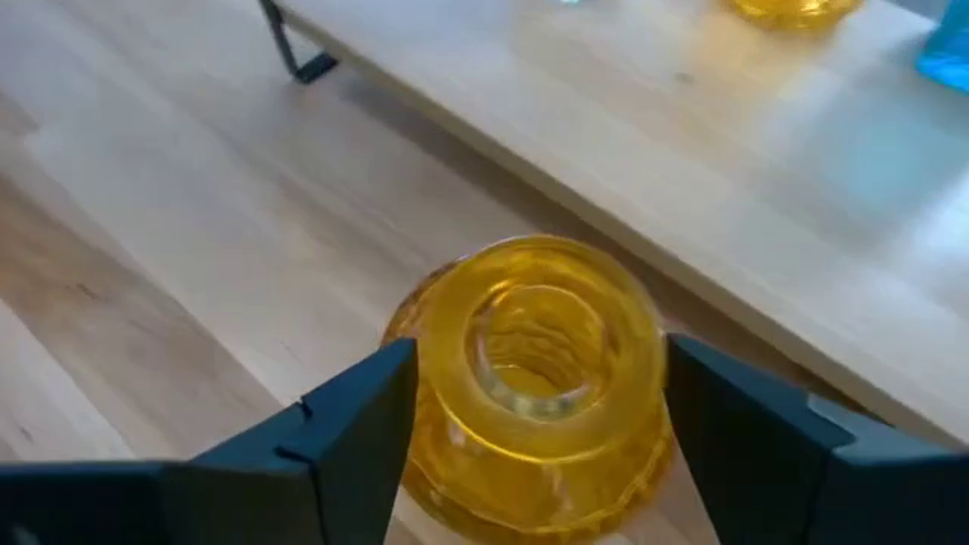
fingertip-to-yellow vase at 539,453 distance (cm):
3
